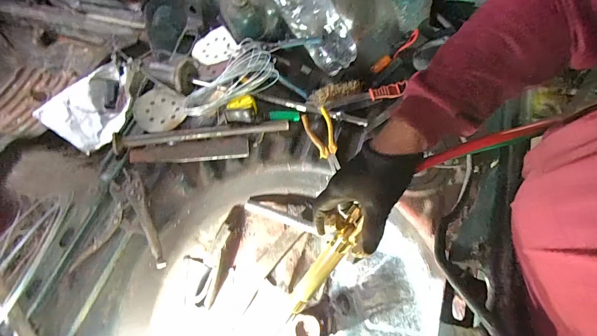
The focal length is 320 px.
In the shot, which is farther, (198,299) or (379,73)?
(379,73)

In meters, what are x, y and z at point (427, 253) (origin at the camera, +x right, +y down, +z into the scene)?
(0.262, 0.175, 0.648)

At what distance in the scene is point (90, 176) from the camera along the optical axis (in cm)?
93.3

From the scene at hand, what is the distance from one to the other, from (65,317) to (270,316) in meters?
0.384

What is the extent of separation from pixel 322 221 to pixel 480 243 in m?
0.192

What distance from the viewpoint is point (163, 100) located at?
2.456 feet

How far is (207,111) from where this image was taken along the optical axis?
0.718 meters

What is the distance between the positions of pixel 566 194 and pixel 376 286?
508 millimetres

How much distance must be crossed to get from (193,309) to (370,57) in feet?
2.443

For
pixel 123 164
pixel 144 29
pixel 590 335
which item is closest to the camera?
pixel 590 335

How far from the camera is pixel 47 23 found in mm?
1421

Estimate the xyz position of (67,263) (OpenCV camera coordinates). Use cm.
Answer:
(-44.9, 18.6, 62.0)

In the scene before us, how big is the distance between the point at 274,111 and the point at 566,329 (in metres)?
0.604

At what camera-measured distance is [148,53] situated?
1201 mm

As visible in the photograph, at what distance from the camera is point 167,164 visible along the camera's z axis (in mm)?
691

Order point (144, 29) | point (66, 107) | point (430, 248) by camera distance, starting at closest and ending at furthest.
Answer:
point (430, 248) → point (66, 107) → point (144, 29)

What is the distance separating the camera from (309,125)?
73.6 centimetres

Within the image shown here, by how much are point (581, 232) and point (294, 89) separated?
1.952 ft

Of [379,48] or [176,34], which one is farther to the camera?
[176,34]

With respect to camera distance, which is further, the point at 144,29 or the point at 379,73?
the point at 144,29

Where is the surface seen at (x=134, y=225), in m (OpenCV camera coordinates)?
(-0.327, 0.114, 0.636)

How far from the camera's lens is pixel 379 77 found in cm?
78.0

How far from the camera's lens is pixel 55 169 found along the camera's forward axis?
38.23 inches
